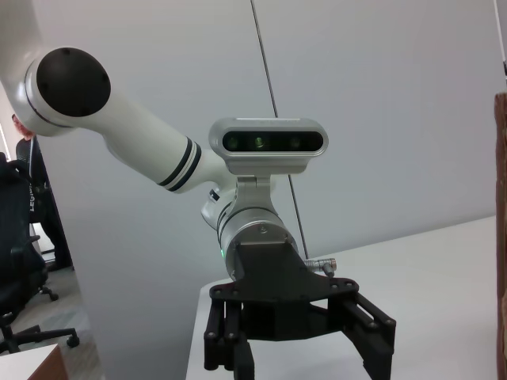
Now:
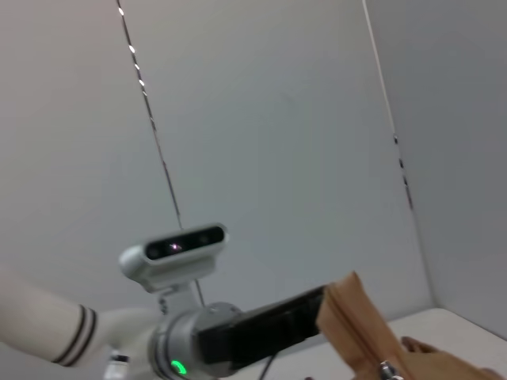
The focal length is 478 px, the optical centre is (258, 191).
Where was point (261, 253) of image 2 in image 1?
[352, 141]
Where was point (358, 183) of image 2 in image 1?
[459, 73]
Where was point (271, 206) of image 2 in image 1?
[366, 93]
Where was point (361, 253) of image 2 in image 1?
[456, 148]
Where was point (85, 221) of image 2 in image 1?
[184, 96]
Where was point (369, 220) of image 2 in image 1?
[467, 114]
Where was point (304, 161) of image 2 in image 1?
[404, 48]
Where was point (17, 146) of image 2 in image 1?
[124, 16]
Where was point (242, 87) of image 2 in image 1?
out of view
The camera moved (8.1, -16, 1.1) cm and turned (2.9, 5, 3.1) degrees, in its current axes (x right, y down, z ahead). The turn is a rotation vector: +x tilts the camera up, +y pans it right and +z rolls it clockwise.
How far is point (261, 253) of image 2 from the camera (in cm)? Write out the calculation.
Match in image 1: (352, 141)
Lens distortion: small
With the camera's turn undone = (352, 141) rotated by (-2.9, -5, -3.1) degrees = (307, 162)
Disparity in y = 162 − 253 = -91 px
Pixels from centre = 162 − 191 = -29 px
Depth = (focal length × move down − pixels from centre × move ahead) / disparity = (478 × (-16) − (-29) × 1.1) / (-91) = (-7648 − (-31.9)) / (-91) = -7616.1 / (-91) = 83.7 cm
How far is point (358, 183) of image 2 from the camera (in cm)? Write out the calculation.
Match in image 1: (459, 73)
Lens distortion: small
With the camera's turn undone = (459, 73) rotated by (-2.9, -5, -3.1) degrees = (404, 93)
Disparity in y = 93 − 183 = -90 px
Pixels from centre = 93 − 191 = -98 px
Depth = (focal length × move down − pixels from centre × move ahead) / disparity = (478 × (-16) − (-98) × 1.1) / (-90) = (-7648 − (-107.8)) / (-90) = -7540.2 / (-90) = 83.8 cm
